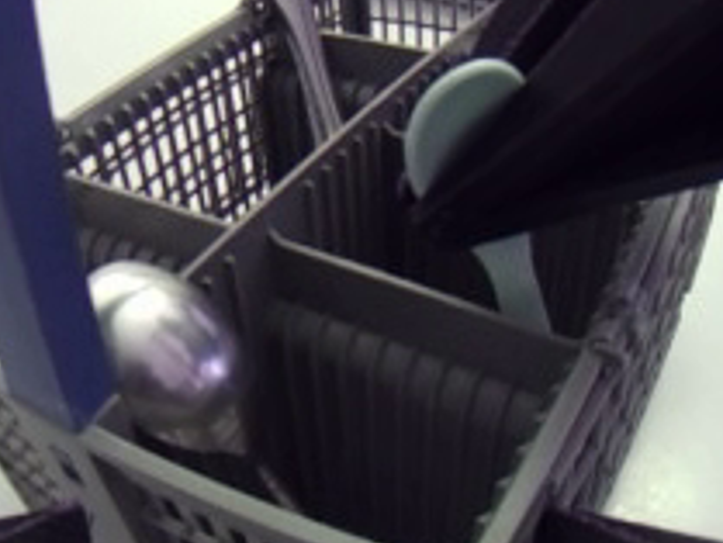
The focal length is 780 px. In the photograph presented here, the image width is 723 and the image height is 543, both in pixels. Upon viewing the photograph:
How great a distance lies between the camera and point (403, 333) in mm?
166

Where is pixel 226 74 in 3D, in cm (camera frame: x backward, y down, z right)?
(-24.5, -6.4, -4.3)

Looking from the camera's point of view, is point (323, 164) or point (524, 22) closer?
point (524, 22)

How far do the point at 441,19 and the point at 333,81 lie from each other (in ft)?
0.195

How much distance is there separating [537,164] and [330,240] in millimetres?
85

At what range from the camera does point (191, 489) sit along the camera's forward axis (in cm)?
11.4

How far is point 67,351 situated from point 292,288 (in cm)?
6.9

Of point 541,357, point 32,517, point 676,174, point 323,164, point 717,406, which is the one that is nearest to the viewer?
point 32,517

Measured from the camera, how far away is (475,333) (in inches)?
6.20

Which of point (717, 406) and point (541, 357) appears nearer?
point (541, 357)

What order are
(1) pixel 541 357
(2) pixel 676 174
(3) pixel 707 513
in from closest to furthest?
(2) pixel 676 174, (1) pixel 541 357, (3) pixel 707 513

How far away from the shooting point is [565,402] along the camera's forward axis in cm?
12.2

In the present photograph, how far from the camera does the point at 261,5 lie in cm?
25.1

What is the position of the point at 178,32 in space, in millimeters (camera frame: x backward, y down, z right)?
(-542, -176, -131)

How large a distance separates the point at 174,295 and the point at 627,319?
3.29 inches

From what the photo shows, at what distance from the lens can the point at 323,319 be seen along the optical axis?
17.3 cm

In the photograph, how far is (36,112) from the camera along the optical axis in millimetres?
96

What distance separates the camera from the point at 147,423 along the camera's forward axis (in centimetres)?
13.5

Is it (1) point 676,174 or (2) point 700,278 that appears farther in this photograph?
(2) point 700,278

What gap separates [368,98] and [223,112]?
0.156ft

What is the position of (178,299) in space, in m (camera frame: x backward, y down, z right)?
(-0.139, 0.005, -0.033)

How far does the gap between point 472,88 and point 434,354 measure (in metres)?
0.064

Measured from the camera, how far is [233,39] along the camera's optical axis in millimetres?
245
